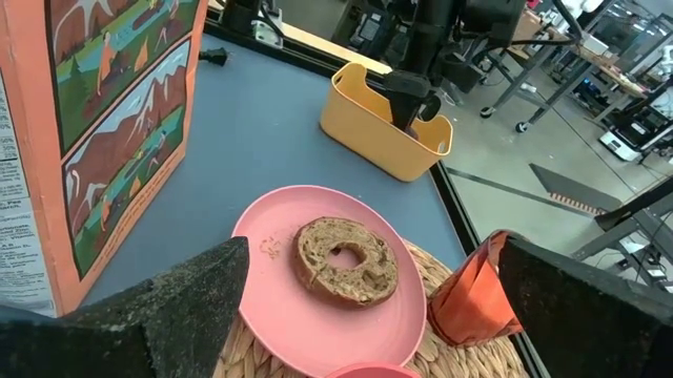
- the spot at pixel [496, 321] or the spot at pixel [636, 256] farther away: the spot at pixel [636, 256]
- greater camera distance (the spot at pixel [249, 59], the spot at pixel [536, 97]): the spot at pixel [536, 97]
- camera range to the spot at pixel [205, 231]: 322 millimetres
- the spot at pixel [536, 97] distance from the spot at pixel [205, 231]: 4054 millimetres
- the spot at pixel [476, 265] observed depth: 307 millimetres
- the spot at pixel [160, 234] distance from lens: 299 millimetres
